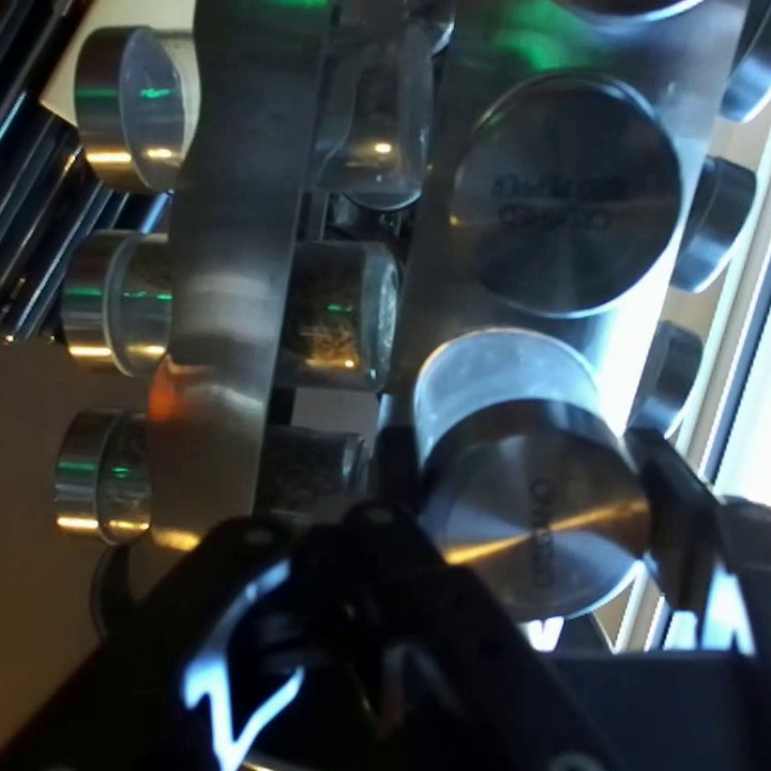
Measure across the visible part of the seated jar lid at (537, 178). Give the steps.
Actual size ≈ 4.6 cm
Endpoints: (473, 136), (658, 256)
Size in pixels = √((658 - 473)² + (256 - 136)²) = 221 px
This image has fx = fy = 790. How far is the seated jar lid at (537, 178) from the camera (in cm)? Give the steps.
Distance = focal length × actual size / size in pixels = 790 × 4.6 / 221 = 16.4 cm
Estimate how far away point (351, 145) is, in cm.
18.6
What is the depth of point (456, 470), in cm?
14.2
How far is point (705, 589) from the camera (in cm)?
12.9
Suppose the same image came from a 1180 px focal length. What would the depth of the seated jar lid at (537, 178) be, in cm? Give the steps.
Distance = focal length × actual size / size in pixels = 1180 × 4.6 / 221 = 24.6 cm
